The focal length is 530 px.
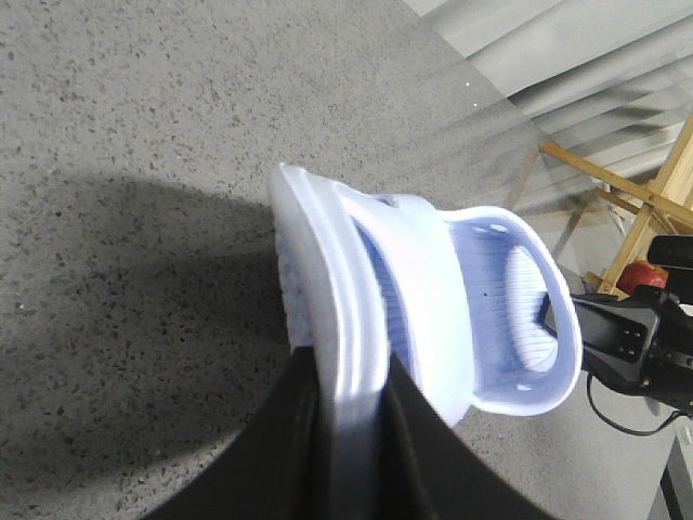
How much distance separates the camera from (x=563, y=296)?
275 millimetres

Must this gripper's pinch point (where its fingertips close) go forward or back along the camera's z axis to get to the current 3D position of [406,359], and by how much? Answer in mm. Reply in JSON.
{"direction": "forward", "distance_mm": 35}

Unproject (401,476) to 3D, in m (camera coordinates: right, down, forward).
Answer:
(0.008, 0.034, 0.077)

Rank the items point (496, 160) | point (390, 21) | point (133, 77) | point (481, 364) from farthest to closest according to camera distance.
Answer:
point (496, 160) → point (390, 21) → point (481, 364) → point (133, 77)

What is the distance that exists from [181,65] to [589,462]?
0.617m

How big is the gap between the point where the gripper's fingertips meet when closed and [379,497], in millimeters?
27

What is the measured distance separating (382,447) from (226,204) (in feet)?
0.599

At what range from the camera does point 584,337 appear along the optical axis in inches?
13.72

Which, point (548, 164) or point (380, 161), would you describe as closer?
point (380, 161)

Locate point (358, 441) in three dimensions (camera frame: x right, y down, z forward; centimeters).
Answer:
(0.2, 3.5, 9.1)

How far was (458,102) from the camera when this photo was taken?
0.617 metres

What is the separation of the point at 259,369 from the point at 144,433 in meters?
0.062

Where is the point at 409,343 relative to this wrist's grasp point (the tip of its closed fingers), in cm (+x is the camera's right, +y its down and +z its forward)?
(1.8, -0.4, 3.3)

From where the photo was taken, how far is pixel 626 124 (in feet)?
3.095

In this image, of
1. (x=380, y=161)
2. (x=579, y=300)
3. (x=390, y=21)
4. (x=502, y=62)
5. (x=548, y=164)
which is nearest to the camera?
(x=579, y=300)

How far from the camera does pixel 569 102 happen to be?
85.6 cm

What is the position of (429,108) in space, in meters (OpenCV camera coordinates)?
(0.081, -0.129, 0.530)

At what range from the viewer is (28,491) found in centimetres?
15.4

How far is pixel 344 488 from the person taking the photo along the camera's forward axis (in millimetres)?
89

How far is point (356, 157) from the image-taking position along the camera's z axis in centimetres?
37.7

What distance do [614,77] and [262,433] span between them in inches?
34.25

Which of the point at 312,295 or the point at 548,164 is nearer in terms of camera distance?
the point at 312,295

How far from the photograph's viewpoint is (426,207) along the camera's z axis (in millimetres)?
190

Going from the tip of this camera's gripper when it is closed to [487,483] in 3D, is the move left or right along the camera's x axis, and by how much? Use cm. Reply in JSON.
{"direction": "right", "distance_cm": 1.9}

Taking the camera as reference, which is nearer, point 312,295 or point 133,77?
point 312,295

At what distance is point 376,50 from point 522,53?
34.1cm

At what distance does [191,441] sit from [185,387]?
0.020 m
